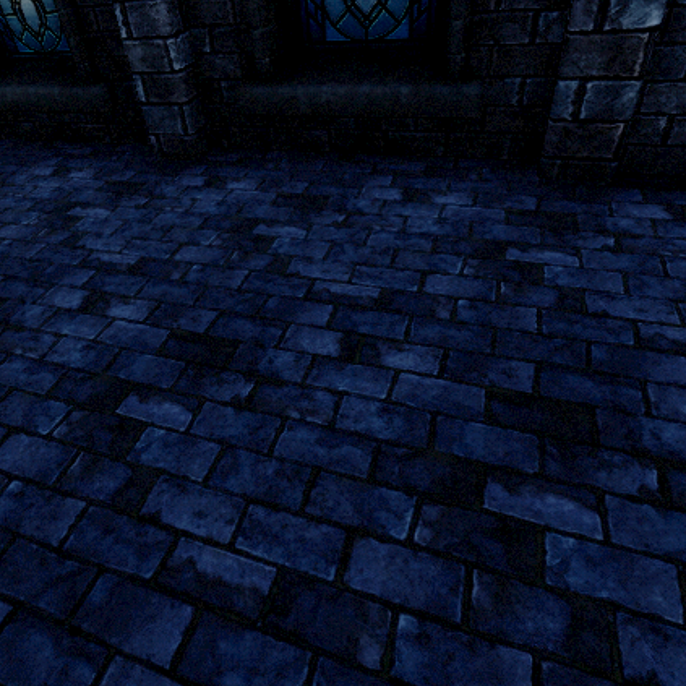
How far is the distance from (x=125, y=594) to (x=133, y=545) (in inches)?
6.2

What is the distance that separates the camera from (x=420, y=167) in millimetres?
3757

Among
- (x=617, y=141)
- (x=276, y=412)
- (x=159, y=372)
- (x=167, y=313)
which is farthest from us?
(x=617, y=141)

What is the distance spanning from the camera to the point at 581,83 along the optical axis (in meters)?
3.10

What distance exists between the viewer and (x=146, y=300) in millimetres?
2736

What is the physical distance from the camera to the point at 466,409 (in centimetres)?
215

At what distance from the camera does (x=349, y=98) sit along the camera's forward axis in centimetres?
354

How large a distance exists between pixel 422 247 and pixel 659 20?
167 centimetres

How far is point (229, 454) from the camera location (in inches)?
79.1

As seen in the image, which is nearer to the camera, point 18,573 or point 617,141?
point 18,573

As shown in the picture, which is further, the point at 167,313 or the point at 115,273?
the point at 115,273

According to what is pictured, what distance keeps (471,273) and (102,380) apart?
1922 millimetres

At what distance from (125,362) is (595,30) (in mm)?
3058

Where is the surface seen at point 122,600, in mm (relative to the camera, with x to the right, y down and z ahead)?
(-701, 804, 1623)

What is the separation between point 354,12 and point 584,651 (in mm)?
3772

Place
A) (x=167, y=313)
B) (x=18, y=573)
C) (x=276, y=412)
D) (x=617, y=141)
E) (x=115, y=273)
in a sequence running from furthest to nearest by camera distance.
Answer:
(x=617, y=141) > (x=115, y=273) > (x=167, y=313) > (x=276, y=412) > (x=18, y=573)

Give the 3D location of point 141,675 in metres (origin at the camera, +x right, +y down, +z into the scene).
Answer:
(-0.58, 0.93, 1.48)

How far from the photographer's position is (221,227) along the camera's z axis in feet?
10.7

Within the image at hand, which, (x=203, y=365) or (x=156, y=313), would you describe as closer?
(x=203, y=365)

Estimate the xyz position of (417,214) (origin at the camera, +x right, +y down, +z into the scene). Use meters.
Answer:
(0.45, -0.81, 3.27)

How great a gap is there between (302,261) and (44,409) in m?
1.53

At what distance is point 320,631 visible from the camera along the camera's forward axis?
157 cm

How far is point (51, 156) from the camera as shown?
4374 mm
